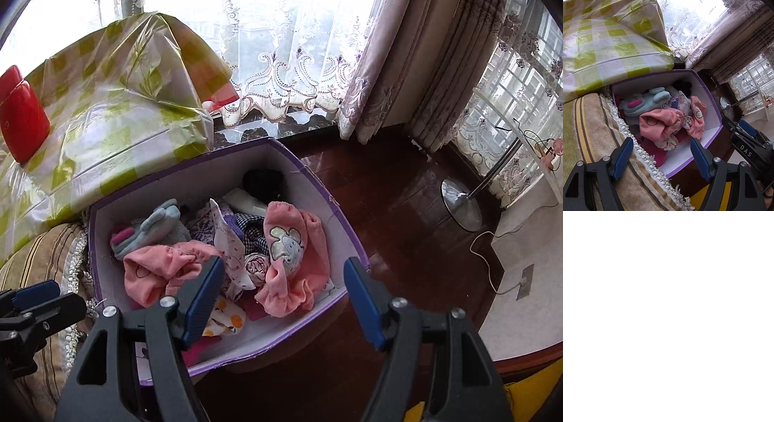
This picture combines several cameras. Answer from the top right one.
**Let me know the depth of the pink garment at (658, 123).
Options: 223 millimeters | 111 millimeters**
223 millimeters

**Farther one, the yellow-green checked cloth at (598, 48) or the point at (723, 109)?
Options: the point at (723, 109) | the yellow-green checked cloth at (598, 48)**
the point at (723, 109)

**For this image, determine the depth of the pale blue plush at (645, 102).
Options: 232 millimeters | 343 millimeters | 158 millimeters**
232 millimeters

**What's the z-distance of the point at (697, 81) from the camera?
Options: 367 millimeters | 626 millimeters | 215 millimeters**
367 millimeters

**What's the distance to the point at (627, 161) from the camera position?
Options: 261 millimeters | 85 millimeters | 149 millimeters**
85 millimeters

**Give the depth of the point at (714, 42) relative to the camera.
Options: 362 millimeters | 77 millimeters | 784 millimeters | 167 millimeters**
784 millimeters

